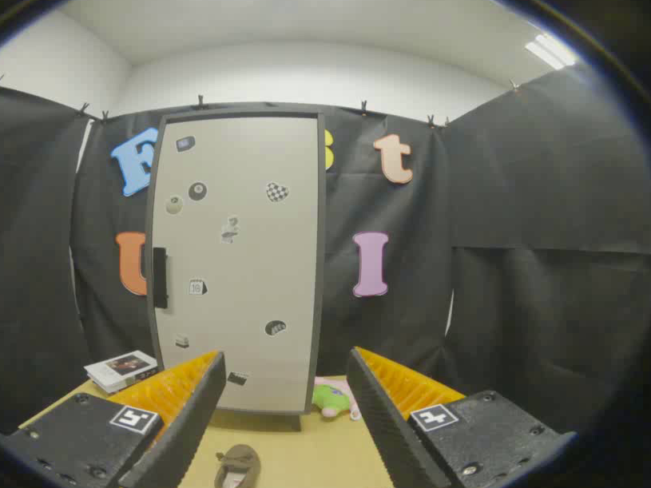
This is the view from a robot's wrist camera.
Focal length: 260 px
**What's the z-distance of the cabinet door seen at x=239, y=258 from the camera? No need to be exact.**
2 feet

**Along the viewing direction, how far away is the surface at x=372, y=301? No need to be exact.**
4 feet

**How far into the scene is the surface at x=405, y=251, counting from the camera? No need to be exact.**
4 feet

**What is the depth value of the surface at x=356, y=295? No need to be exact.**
4 feet

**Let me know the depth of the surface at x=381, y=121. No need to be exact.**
4 feet

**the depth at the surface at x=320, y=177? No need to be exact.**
2 feet

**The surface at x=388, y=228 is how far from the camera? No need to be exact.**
4 feet

